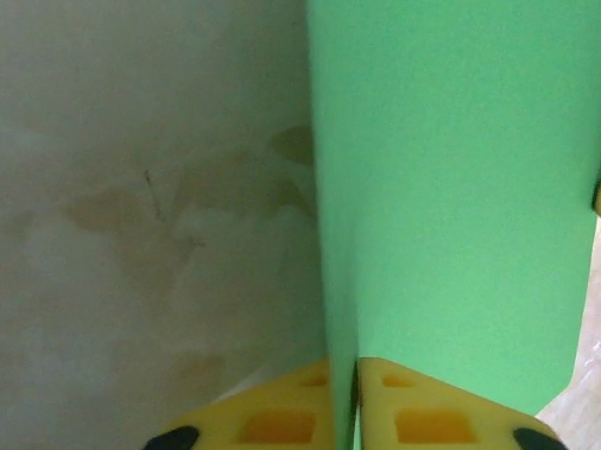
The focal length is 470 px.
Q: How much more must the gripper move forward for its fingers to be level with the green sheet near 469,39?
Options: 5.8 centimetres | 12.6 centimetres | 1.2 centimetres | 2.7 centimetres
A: 5.8 centimetres
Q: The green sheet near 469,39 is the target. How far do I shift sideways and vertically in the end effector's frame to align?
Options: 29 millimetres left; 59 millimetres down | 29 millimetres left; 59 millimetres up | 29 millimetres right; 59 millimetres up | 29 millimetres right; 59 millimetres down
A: 29 millimetres right; 59 millimetres up
